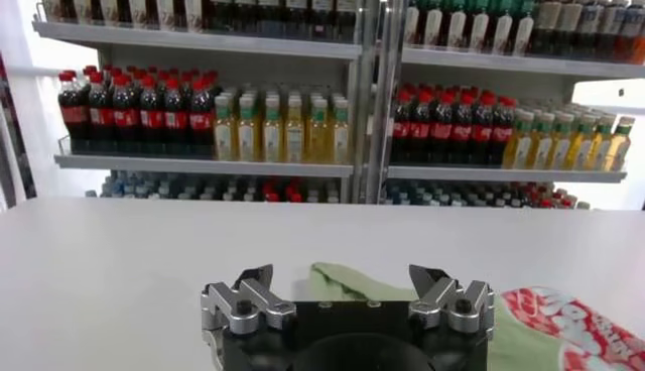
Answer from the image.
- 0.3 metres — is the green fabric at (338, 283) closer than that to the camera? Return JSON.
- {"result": false}
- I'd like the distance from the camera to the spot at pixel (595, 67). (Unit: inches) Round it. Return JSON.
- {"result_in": 42}
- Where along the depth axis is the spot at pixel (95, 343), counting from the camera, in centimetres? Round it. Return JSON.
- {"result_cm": 29}
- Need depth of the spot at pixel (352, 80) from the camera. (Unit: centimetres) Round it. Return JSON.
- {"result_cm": 128}
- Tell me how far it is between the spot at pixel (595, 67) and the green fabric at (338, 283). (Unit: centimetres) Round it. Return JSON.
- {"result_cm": 120}
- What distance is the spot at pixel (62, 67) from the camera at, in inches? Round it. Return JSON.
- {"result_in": 57}
